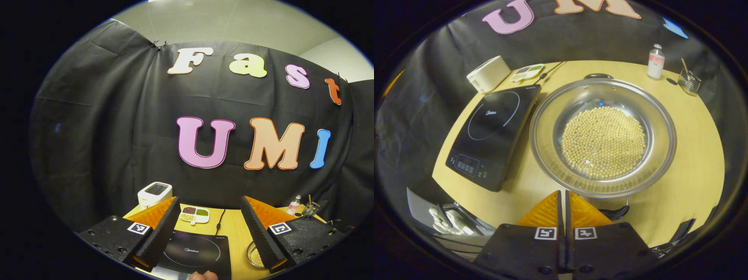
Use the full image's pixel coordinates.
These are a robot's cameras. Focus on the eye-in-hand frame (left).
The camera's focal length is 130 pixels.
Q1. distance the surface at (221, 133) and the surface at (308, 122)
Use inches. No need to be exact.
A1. They're about 21 in apart.

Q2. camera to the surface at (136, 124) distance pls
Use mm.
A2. 721 mm or so.

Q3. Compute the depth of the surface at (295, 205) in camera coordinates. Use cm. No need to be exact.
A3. Its depth is about 37 cm.

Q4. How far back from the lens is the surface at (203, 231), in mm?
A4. It's 427 mm away.

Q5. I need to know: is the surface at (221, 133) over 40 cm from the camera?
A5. yes

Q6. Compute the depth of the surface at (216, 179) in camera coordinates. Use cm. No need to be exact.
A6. Roughly 62 cm.

